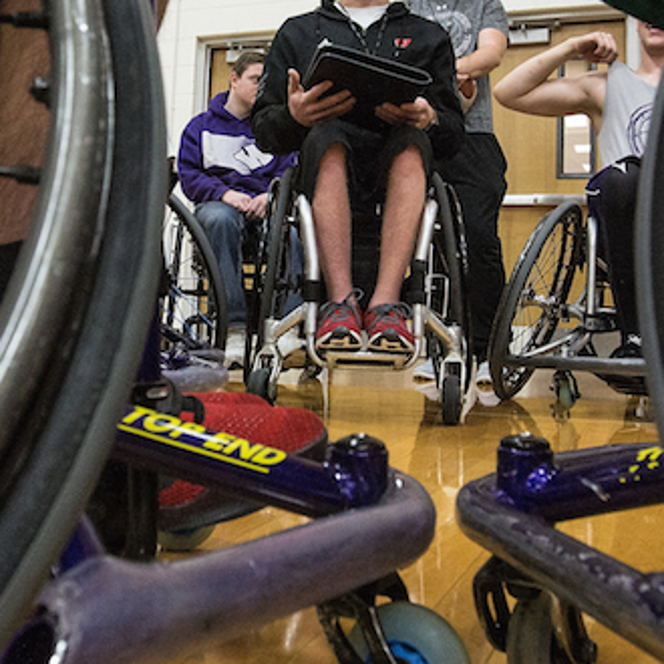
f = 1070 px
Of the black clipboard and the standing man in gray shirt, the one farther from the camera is the standing man in gray shirt.
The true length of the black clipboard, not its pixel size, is 0.28 m.
